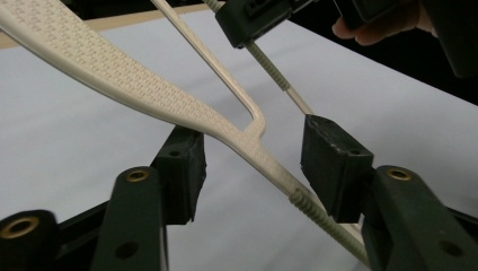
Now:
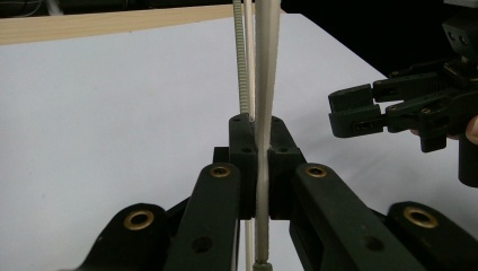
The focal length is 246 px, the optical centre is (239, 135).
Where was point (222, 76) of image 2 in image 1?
[172, 68]
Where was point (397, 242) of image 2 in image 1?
on the gripper
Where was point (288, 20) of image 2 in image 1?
hidden
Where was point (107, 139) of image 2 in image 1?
[26, 149]
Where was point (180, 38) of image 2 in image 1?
[124, 38]
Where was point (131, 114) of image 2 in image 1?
[60, 118]
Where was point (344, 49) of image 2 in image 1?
[304, 30]
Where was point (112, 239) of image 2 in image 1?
on the gripper
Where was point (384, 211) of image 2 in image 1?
hidden
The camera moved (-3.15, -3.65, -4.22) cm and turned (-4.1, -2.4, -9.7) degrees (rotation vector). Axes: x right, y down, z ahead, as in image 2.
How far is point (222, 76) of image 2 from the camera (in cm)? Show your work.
Same point in image 1: (172, 68)
Lens distortion: small
With the camera's turn undone = (172, 68) rotated by (4.1, 2.4, 9.7) degrees = (195, 40)
Parallax in y = 40 - 76 = -36 px
Pixels from centre = 40 - 135 = -95 px
Depth = (focal length * move down - pixels from centre * move ahead) / parallax = (246 * (-3.65) - (-95) * (-4.22)) / (-36) = (-897.9 - 400.9) / (-36) = -1298.8 / (-36) = 36.1 cm
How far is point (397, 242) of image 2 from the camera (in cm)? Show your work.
Same point in image 1: it moves with the camera, so can't triangulate
Depth ≈ 5.0 cm
